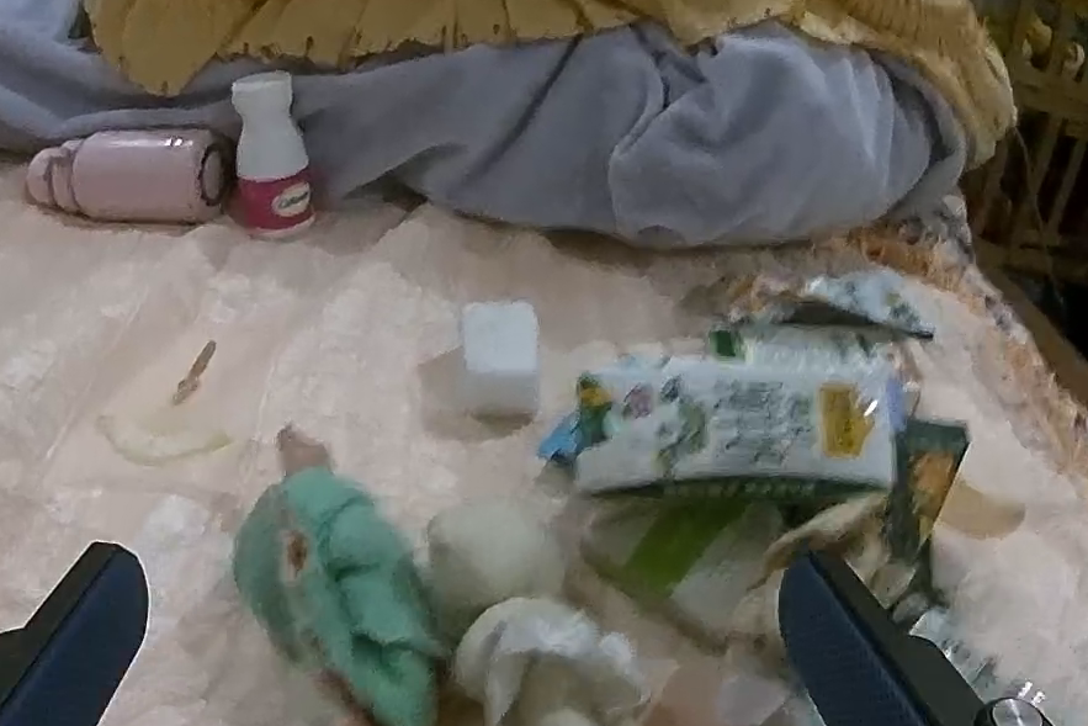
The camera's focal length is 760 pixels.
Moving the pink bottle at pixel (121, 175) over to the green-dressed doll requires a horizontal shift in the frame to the right.
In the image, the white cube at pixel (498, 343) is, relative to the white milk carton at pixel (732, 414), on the left.
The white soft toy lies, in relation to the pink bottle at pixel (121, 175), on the right side of it in the image.
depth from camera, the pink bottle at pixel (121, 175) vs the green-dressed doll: farther
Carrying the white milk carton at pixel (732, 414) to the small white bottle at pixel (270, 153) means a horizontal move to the left in the frame.
